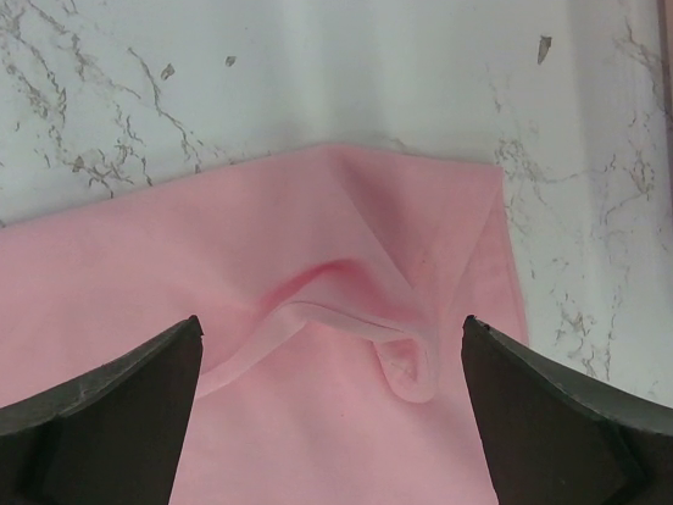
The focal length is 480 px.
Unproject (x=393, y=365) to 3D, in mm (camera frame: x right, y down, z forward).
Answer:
(27, 54, 225)

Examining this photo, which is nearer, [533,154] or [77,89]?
[77,89]

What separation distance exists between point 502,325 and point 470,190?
0.219 feet

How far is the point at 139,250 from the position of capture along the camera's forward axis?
8.29 inches

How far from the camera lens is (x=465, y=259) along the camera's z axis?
22.5cm

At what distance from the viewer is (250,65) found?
210 mm

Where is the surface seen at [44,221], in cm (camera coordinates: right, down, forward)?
(-12.7, -1.3, 20.6)

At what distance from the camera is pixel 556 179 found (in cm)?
22.7

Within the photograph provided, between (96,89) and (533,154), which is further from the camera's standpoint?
(533,154)

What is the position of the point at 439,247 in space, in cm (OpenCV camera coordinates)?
(4.8, -0.2, 22.3)

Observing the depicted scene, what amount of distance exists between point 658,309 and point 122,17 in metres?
0.286

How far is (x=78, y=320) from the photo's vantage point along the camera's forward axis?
0.688 ft

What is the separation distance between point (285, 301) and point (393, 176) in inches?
2.97

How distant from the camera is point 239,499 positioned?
22.3 cm

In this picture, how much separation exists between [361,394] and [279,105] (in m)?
0.138

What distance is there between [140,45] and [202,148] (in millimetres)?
50

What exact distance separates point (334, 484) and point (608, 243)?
0.585 ft

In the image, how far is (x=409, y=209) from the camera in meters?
0.221

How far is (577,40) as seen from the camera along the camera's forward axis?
0.223 m

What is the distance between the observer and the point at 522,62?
0.221 m

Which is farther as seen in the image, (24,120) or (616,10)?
(616,10)
